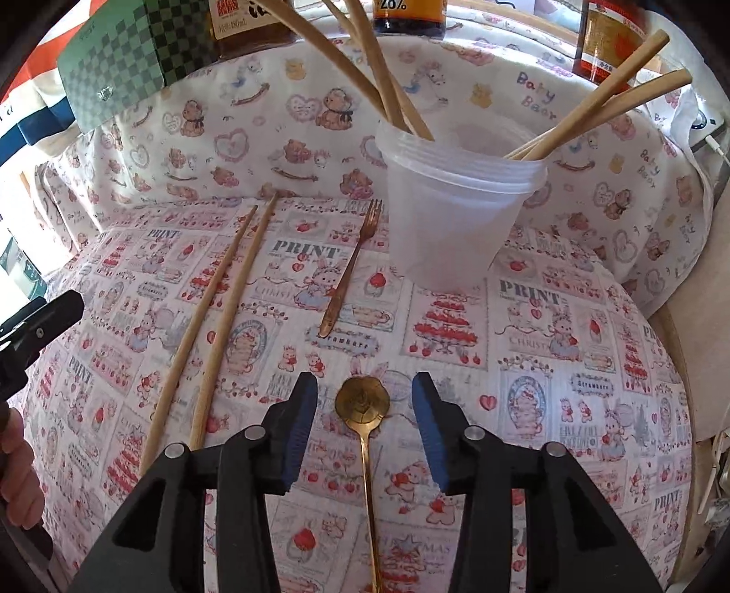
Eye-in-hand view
In the depth comparison of the point at [360, 163] and the point at [539, 404], the closer one is the point at [539, 404].
In the depth comparison of the point at [492, 267] and the point at [443, 324], the closer one is the point at [443, 324].
In the depth comparison of the point at [166, 277] and the point at [491, 249], the closer one is the point at [491, 249].
In this image, the depth of the point at [438, 105] is roughly 15.3 cm.
As the crow flies, the point at [539, 404] to the point at [166, 277] is 29.7 cm.
